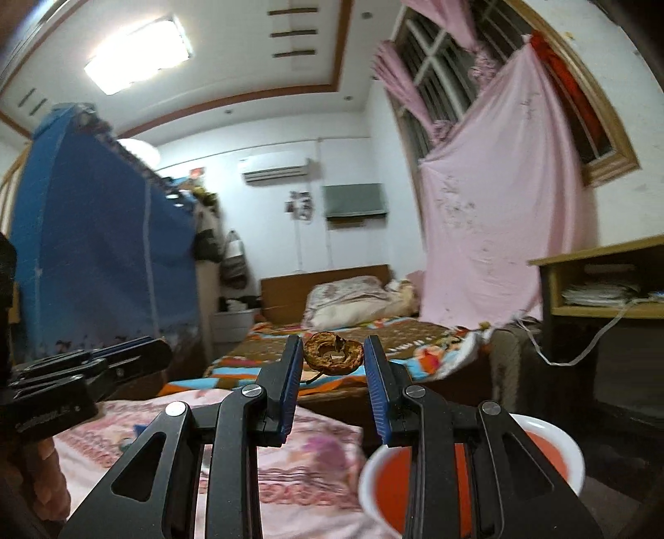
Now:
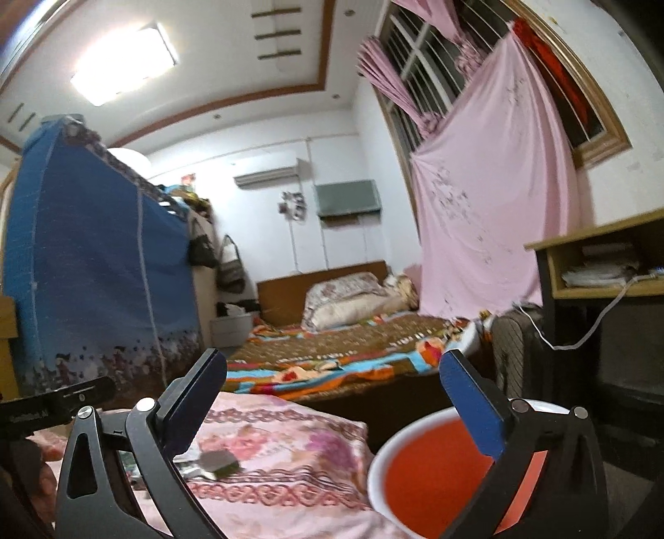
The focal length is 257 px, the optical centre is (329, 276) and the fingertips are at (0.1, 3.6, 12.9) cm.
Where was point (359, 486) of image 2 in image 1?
[351, 488]
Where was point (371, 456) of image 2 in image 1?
[364, 460]
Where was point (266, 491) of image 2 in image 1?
[264, 489]
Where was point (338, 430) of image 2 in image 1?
[335, 433]
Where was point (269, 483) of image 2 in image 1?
[266, 481]
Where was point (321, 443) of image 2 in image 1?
[317, 445]
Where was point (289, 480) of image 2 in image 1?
[286, 479]
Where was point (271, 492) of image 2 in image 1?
[268, 490]
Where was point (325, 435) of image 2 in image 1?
[321, 438]
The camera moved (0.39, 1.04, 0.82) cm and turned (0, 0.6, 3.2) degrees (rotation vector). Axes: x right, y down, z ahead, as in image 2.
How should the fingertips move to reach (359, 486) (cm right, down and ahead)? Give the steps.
Same point in image 1: (351, 488)
Lens distortion: too large to triangulate
Depth ~ 21.0 cm
Right of the camera ~ 3.3 cm
Down from the camera ~ 23.1 cm
From the fingertips = (right, down, depth) - fingertips = (3.3, 23.1, 21.0) - (0.1, 3.6, 12.9) = (3.2, 19.5, 8.1) cm
Between the fingers? no
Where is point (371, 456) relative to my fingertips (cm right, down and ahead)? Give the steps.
Same point in image 1: (364, 460)
Lens distortion: too large to triangulate
Depth ~ 28.3 cm
Right of the camera ~ 5.7 cm
Down from the camera ~ 24.5 cm
From the fingertips = (right, down, depth) - fingertips = (5.7, 24.5, 28.3) - (0.1, 3.6, 12.9) = (5.6, 20.9, 15.4) cm
Between the fingers? no
